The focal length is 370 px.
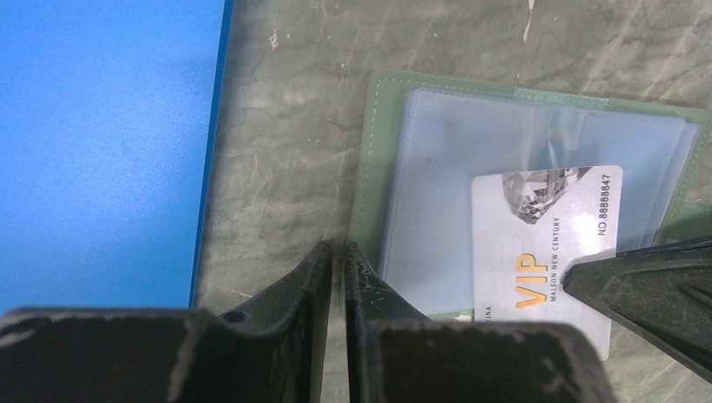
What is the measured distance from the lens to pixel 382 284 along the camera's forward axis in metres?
0.097

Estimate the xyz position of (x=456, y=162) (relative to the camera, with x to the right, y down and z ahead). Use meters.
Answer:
(0.041, -0.016, 0.151)

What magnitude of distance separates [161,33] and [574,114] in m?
0.156

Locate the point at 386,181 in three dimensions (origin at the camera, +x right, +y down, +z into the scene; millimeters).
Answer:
(12, -8, 148)

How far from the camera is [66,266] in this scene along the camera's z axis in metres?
0.123

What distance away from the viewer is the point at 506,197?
153mm

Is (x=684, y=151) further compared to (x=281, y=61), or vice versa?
(x=684, y=151)

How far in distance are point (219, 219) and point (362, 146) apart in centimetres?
6.1

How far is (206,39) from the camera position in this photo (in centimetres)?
10.4

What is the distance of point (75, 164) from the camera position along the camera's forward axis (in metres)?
0.110

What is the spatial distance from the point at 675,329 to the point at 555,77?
0.105 metres

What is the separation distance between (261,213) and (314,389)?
0.067 metres

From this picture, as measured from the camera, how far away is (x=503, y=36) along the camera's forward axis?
139 millimetres

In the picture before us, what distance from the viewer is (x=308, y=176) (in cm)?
14.1

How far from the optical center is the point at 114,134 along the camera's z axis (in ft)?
0.361

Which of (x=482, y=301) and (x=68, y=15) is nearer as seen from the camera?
(x=68, y=15)

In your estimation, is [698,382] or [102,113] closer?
[102,113]

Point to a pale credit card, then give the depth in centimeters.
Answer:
(549, 229), 15.1 centimeters
